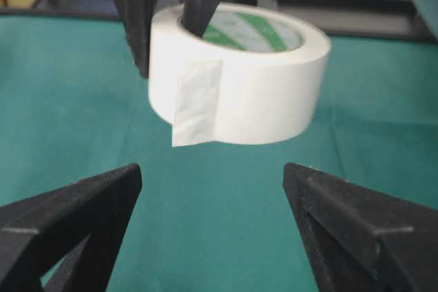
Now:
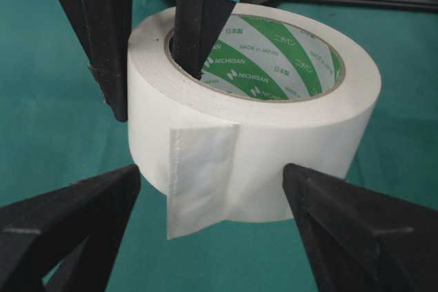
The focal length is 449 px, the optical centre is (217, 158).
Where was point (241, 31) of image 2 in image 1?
[234, 23]
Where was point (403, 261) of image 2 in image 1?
on the gripper
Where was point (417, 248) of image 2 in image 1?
on the gripper
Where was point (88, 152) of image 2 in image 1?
[109, 144]
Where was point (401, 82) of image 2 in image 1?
[375, 95]
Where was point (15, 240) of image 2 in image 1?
on the gripper
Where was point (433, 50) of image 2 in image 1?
[404, 70]
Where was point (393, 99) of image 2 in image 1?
[368, 108]
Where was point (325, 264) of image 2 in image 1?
on the gripper
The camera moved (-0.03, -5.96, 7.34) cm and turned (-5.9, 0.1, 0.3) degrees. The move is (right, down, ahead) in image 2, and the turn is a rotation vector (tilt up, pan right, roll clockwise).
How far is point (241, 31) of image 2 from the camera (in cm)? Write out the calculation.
Same point in image 1: (234, 23)
Lens distortion: small
With the camera's turn undone = (234, 23) rotated by (5.9, -0.1, -0.3) degrees = (233, -29)
Shift in y = -29 - 31 = -60 px
Pixels from centre = -29 - 158 = -187 px
Depth = (focal length * move down - pixels from centre * move ahead) / shift = (449 * (-5.96) - (-187) * 7.34) / (-60) = (-2676.04 - (-1372.58)) / (-60) = -1303.46 / (-60) = 21.7 cm
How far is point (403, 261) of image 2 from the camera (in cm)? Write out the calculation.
Same point in image 1: it moves with the camera, so can't triangulate
Estimated depth ~ 7.8 cm
